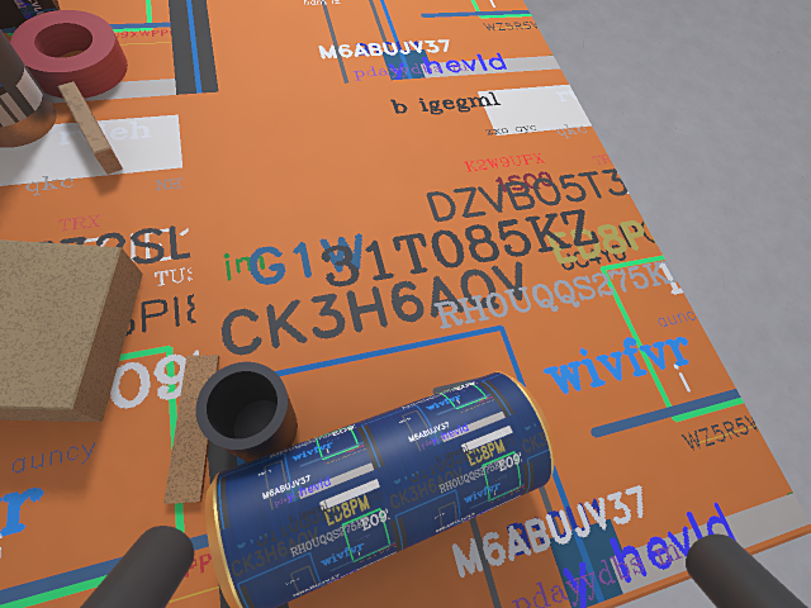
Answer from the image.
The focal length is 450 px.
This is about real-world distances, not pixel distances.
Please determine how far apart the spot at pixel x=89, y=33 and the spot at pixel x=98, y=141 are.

9.5 centimeters

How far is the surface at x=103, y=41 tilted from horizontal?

0°

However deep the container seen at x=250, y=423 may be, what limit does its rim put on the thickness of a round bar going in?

2.6 centimeters

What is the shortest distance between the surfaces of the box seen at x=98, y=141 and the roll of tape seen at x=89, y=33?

0.7 centimeters

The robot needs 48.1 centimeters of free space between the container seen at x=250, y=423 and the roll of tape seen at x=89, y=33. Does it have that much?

No

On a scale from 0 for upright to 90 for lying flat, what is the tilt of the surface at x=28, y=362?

90°

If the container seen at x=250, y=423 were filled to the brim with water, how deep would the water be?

4.8 centimeters

